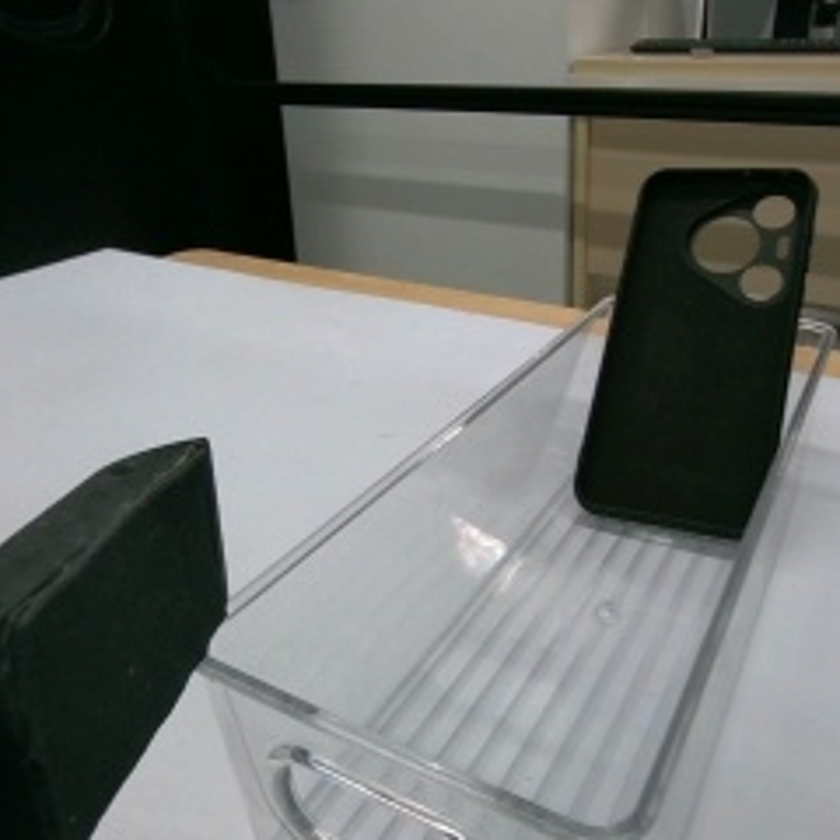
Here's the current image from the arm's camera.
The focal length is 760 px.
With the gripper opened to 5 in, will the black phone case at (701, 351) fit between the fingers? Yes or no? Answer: yes
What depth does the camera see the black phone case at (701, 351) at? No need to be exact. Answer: 0.32 m
